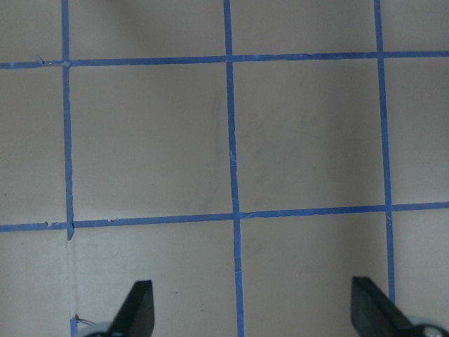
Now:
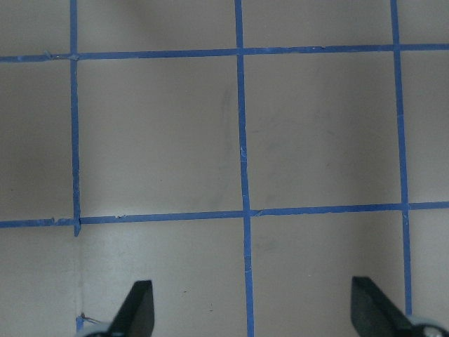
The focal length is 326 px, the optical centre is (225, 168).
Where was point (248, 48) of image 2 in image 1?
[236, 55]
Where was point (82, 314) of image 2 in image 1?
[76, 315]
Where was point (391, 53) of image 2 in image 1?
[375, 60]
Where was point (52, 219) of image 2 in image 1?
[45, 223]
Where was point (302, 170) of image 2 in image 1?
[290, 173]
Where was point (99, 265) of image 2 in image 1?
[93, 267]
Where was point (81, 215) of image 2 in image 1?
[74, 219]
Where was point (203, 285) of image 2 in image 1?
[194, 286]
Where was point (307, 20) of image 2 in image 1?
[294, 28]
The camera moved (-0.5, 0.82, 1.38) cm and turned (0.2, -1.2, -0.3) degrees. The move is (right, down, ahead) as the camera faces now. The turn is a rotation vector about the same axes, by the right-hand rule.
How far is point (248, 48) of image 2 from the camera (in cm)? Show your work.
Same point in image 1: (236, 55)
Lens distortion: small
With the camera's turn undone = (236, 55) rotated by (-0.2, 1.2, 0.3) degrees = (243, 56)
Parallax in y = 56 − 48 = 8 px, too small to triangulate
Depth ≈ 48.6 cm
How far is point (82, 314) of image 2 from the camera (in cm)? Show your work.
Same point in image 1: (76, 315)
Lens distortion: small
With the camera's turn undone = (76, 315) rotated by (-0.2, 1.2, 0.3) degrees = (83, 314)
Parallax in x = 83 − 82 = 1 px, too small to triangulate
Depth ≈ 47.3 cm
